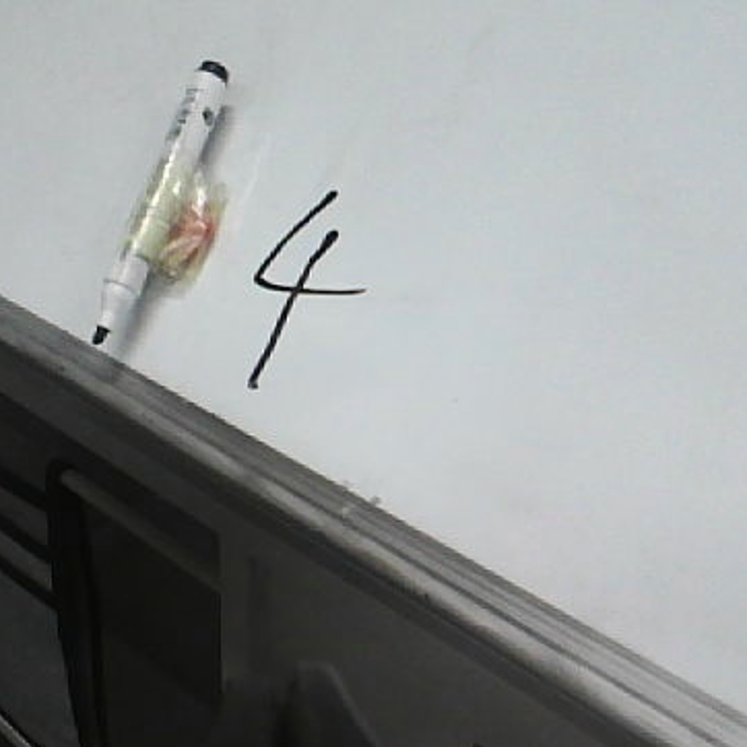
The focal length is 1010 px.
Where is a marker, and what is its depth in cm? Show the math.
Pixel: (155, 215)
Endpoints: (99, 343), (220, 65)
Size in pixels = sqrt((220 - 99)^2 + (343 - 65)^2) = 303 px
Actual size ≈ 12.8 cm
Depth = focal length * actual size / size in pixels = 1010 * 12.8 / 303 = 42.7 cm
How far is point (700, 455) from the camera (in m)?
0.302
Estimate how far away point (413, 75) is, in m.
0.402
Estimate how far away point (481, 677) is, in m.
0.376
